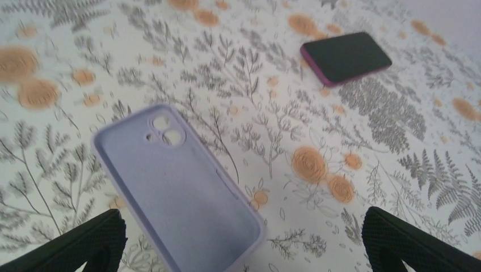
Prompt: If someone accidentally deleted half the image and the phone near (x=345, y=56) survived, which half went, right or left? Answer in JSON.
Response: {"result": "left"}

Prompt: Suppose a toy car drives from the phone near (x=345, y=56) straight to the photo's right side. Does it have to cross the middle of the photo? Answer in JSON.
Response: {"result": "no"}

